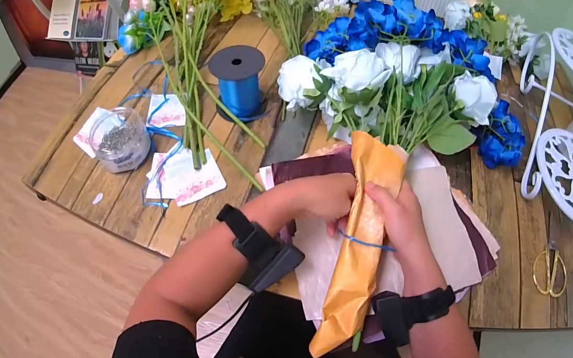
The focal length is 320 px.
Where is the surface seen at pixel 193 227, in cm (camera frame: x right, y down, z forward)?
(-13.0, 6.9, 43.1)

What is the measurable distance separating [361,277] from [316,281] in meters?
0.072

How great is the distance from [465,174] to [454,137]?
3.33 inches

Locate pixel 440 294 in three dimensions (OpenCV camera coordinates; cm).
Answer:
(17.1, 13.7, 32.0)

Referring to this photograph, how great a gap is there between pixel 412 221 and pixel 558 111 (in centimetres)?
61.4

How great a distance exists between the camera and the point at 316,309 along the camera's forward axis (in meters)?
0.374

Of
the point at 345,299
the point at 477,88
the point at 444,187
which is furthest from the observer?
the point at 444,187

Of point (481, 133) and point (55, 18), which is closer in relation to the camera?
point (481, 133)

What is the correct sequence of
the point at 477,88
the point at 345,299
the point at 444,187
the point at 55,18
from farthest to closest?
the point at 55,18 → the point at 444,187 → the point at 477,88 → the point at 345,299

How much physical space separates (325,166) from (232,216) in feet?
0.630

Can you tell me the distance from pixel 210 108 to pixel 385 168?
321 mm

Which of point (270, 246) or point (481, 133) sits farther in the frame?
point (481, 133)

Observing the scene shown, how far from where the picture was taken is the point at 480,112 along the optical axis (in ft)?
1.332

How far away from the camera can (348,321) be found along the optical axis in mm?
328

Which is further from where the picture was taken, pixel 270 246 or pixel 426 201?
pixel 426 201

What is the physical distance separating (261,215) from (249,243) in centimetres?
3.2

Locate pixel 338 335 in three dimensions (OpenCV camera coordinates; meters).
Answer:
(0.053, 0.174, 0.322)

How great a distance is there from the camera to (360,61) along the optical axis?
399 mm

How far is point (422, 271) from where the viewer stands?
33.4 cm

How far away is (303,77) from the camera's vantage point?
1.470 feet

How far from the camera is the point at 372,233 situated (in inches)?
13.96

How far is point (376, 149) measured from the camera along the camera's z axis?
40.3 cm

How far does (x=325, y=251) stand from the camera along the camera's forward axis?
1.329 feet
